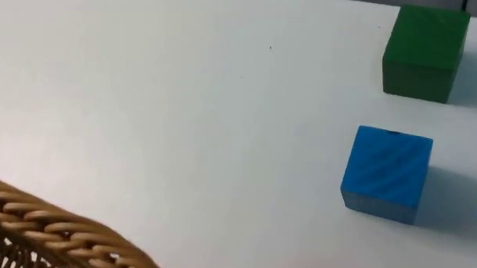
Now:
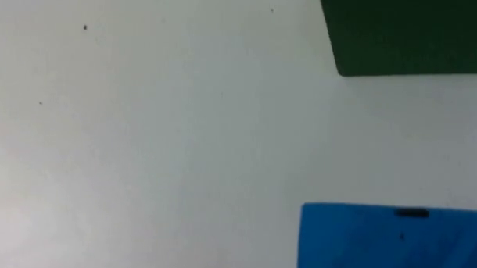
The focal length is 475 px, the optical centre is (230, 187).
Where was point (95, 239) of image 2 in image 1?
[255, 141]
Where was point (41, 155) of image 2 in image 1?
[234, 99]
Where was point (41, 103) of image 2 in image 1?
[237, 75]
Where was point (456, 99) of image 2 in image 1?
[435, 110]
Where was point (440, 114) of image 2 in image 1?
[427, 115]
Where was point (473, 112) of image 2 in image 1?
[441, 117]
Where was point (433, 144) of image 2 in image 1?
[421, 127]
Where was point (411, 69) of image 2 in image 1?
[419, 94]
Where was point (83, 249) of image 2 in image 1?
[249, 145]
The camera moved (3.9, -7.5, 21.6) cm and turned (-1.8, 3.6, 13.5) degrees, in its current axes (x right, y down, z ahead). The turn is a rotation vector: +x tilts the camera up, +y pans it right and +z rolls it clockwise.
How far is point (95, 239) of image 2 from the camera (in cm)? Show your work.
Match in image 1: (255, 141)
Lens distortion: small
Without the rotation = (255, 141) rotated by (1.8, -3.6, -13.5) degrees = (212, 125)
Parallax in x = 212 − 95 = 117 px
Pixels from centre = 212 − 230 = -18 px
Depth = (focal length × move right − pixels from centre × move ahead) / parallax = (475 × 3.9 − (-18) × 21.6) / 117 = (1852.5 − (-388.8)) / 117 = 2241.3 / 117 = 19.2 cm
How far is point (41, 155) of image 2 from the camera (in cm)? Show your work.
Match in image 1: (234, 99)
Lens distortion: small
Without the rotation = (234, 99) rotated by (1.8, -3.6, -13.5) degrees = (182, 88)
Parallax in x = 182 − 41 = 141 px
Pixels from centre = 182 − 230 = -48 px
Depth = (focal length × move right − pixels from centre × move ahead) / parallax = (475 × 3.9 − (-48) × 21.6) / 141 = (1852.5 − (-1036.8)) / 141 = 2889.3 / 141 = 20.5 cm
